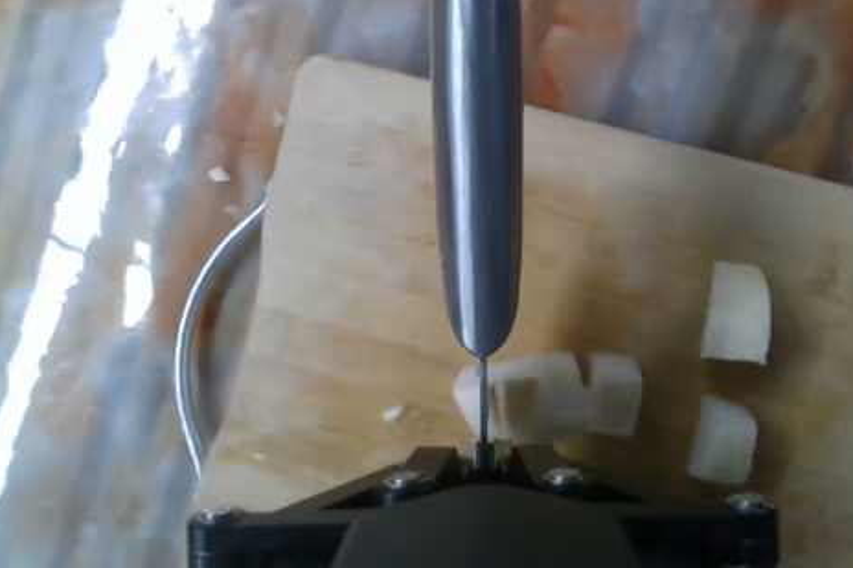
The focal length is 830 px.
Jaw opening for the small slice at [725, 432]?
1.9 cm.
